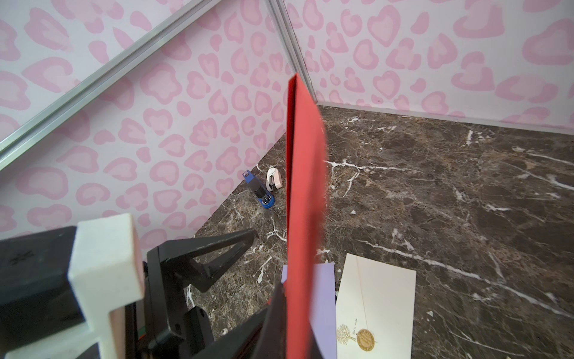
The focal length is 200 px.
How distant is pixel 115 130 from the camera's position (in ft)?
1.527

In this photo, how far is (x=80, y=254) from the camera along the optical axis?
7.0cm

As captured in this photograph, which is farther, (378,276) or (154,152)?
(154,152)

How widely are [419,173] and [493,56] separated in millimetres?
225

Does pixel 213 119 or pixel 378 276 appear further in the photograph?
pixel 213 119

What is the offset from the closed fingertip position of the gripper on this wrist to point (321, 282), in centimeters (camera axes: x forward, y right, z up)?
(27.5, 6.8, -12.6)

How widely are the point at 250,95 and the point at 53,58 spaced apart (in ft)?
1.373

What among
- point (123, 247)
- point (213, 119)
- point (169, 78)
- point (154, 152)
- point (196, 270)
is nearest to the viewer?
point (123, 247)

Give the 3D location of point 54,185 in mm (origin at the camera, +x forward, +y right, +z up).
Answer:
(431, -497, -11)

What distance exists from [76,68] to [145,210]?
1.080ft

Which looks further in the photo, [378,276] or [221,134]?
[221,134]

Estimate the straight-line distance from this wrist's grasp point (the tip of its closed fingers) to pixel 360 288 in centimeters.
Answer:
30.0

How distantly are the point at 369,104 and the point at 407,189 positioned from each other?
31.1cm

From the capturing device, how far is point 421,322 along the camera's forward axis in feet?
0.931

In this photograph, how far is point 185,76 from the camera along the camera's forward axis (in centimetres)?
51.6

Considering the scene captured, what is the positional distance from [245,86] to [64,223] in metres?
0.555

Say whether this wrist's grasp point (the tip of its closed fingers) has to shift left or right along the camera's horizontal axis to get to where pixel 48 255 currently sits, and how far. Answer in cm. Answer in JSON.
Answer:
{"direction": "left", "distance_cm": 8.2}

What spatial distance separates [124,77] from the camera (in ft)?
1.456

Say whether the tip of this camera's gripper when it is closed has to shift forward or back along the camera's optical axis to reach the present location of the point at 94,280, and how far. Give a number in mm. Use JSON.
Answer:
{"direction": "back", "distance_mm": 27}

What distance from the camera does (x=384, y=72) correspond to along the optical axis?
0.513 meters

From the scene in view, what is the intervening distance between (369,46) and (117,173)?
685mm

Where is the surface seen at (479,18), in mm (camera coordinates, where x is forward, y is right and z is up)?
(342, 332, 257)

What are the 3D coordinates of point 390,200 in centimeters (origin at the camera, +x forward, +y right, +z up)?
(40.3, 21.2, -3.8)

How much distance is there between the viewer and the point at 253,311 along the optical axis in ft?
1.306

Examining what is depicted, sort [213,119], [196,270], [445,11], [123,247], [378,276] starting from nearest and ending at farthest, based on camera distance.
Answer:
1. [123,247]
2. [196,270]
3. [378,276]
4. [445,11]
5. [213,119]

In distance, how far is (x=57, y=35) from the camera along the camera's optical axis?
1.213ft

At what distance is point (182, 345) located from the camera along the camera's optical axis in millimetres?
122
